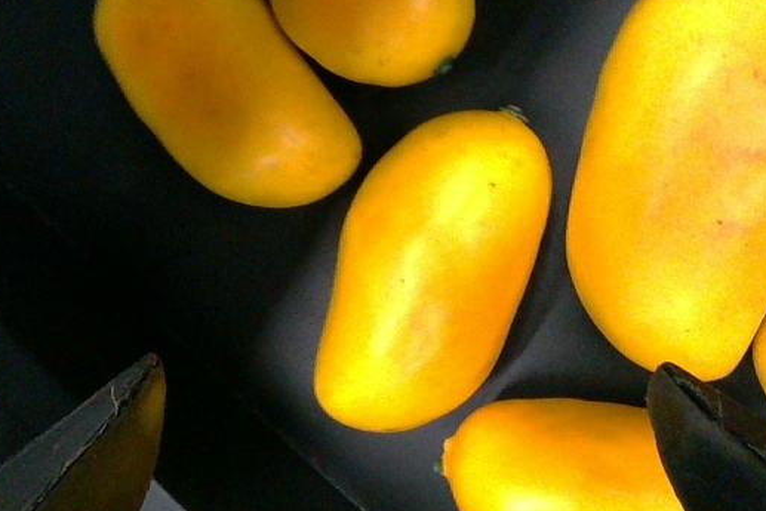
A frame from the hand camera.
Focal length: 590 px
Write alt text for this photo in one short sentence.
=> Several yellow mangoes lie on a dark surface, with gripper fingertips at the lower edges.
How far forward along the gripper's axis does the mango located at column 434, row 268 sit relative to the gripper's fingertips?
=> 3.0 inches.
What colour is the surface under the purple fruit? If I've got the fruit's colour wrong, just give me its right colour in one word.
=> Yellow
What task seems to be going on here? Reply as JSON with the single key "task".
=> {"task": "picking up fruit with a gripper"}
